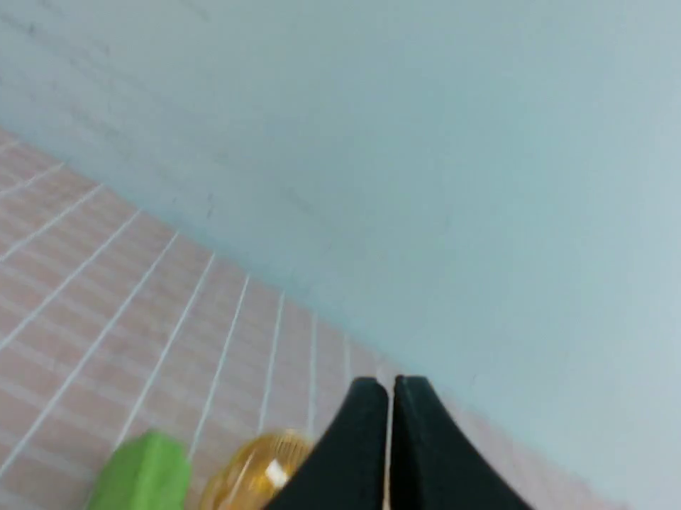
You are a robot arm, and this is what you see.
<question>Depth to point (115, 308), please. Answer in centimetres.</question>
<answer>57.1 centimetres</answer>
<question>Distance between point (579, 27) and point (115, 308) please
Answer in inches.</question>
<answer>20.0 inches</answer>
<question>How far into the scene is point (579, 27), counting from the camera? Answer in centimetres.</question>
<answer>61.7 centimetres</answer>
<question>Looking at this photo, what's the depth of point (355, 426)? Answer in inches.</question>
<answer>3.7 inches</answer>
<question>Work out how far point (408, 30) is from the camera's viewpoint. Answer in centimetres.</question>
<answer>63.8 centimetres</answer>
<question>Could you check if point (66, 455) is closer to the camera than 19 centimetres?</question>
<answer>nope</answer>
